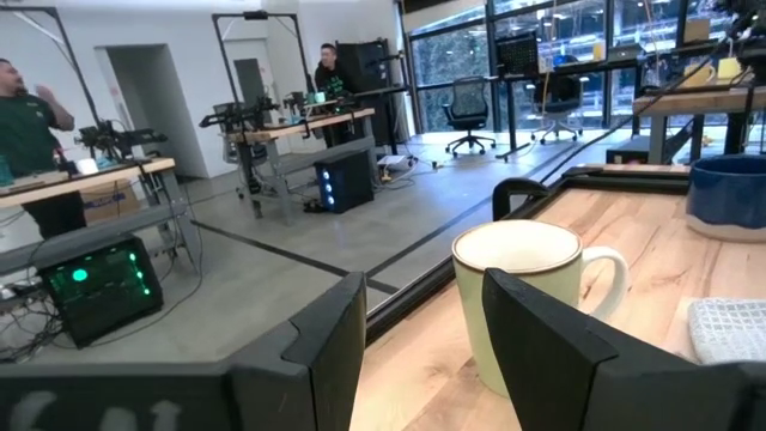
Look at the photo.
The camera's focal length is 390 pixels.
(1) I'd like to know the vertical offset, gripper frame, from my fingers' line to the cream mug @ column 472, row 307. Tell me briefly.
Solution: Move 10.7 centimetres down.
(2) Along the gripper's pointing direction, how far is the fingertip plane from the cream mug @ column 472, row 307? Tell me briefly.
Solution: 15.6 centimetres.
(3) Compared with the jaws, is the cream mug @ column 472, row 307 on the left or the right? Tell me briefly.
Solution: Right, judging by the image.
